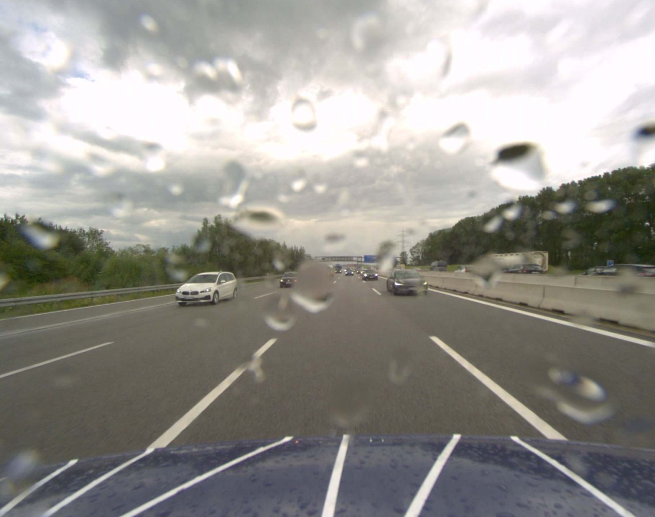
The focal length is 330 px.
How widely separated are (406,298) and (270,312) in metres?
7.46

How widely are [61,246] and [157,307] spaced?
53.4m

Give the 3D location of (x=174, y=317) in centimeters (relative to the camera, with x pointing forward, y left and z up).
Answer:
(1272, 572, -227)

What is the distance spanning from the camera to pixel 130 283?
28714 mm

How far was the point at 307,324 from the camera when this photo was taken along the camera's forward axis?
10008 millimetres

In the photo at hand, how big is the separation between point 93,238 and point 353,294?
273 ft

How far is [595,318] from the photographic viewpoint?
816 cm

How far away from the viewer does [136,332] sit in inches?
389

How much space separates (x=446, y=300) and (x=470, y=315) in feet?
16.3

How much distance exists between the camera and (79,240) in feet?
195

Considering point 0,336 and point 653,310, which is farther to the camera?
point 0,336

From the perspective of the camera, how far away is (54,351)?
7.72 metres

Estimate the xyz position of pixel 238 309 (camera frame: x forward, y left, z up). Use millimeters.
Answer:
(14691, 3866, -2262)

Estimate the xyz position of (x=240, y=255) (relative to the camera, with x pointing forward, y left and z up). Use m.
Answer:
(48.07, 12.23, 0.44)

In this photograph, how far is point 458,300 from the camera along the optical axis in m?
15.0

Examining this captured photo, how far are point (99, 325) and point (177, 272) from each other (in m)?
24.3

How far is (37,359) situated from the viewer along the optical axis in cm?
704

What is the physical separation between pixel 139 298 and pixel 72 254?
146 feet

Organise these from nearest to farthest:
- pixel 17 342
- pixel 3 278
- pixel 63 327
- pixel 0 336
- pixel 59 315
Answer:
pixel 17 342 → pixel 0 336 → pixel 63 327 → pixel 59 315 → pixel 3 278

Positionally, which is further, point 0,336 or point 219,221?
point 219,221

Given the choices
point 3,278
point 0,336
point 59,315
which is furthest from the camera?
point 3,278

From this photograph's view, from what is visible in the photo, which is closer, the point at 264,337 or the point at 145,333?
the point at 264,337

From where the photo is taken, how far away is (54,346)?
27.4 feet
